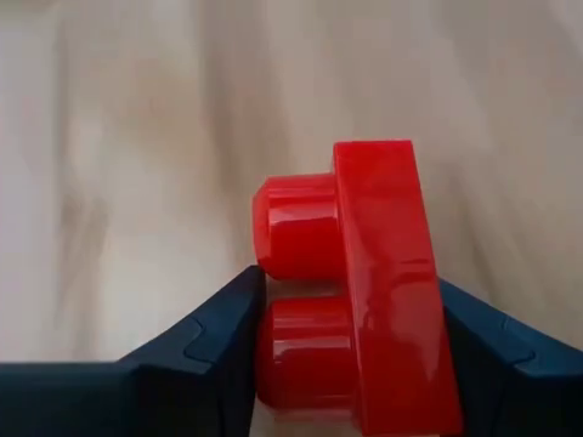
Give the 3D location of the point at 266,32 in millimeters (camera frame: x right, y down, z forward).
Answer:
(-9, -65, 137)

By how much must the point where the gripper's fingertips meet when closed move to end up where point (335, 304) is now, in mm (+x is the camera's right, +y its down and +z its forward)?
(-2, -2, -26)

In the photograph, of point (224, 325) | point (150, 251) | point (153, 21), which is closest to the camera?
point (224, 325)

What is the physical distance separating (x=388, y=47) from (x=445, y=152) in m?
0.044

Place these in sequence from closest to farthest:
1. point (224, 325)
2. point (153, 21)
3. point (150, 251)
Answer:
point (224, 325), point (150, 251), point (153, 21)

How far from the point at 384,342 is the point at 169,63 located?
111mm

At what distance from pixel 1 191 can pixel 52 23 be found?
0.204 ft

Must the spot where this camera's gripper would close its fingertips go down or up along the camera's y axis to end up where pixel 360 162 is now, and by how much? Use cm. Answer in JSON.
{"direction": "up", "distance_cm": 3.3}

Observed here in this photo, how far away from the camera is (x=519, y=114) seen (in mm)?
131

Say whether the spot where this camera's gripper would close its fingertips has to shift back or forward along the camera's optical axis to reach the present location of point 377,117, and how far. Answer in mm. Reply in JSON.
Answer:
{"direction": "forward", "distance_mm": 18}

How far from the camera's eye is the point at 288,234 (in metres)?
0.089

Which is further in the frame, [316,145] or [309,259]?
[316,145]

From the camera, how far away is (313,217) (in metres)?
0.088

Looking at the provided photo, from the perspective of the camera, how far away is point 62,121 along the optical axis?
122 millimetres

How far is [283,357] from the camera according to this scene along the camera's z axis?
7.7 cm

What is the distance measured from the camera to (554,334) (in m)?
0.106

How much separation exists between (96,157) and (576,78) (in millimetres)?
164

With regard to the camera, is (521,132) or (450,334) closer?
(450,334)

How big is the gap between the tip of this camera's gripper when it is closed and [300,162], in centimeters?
4.0

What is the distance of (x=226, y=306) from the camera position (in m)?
0.080

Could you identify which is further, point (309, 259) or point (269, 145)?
point (269, 145)

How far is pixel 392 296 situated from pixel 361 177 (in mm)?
27

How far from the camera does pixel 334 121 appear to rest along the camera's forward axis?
4.97 inches

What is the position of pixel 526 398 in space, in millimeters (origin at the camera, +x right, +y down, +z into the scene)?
(34, 26, 55)

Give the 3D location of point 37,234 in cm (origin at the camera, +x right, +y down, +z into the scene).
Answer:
(-7.1, 0.5, 11.0)

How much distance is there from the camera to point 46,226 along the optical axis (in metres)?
0.111
